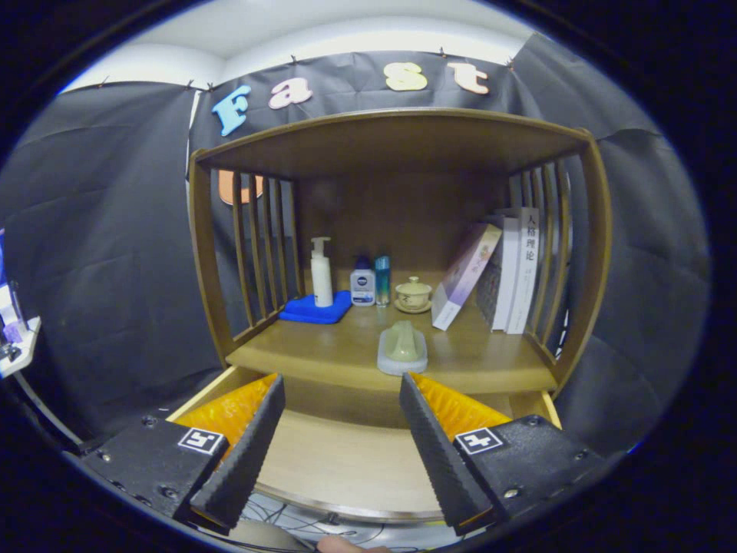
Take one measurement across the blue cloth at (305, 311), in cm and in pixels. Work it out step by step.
Physical size ≈ 16.4 cm
Opposite edges: (279, 315), (350, 305)
Size in the image = √((350 − 279)² + (315 − 305)²) = 72 px
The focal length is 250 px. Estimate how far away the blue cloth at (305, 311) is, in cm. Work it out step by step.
Depth = focal length × physical size / size in the image = 250 × 16.4 / 72 = 56.9 cm
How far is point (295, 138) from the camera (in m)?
0.284
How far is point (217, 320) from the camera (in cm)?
37.2
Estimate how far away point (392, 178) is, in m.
0.536
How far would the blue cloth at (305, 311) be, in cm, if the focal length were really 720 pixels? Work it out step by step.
Depth = focal length × physical size / size in the image = 720 × 16.4 / 72 = 164.0 cm
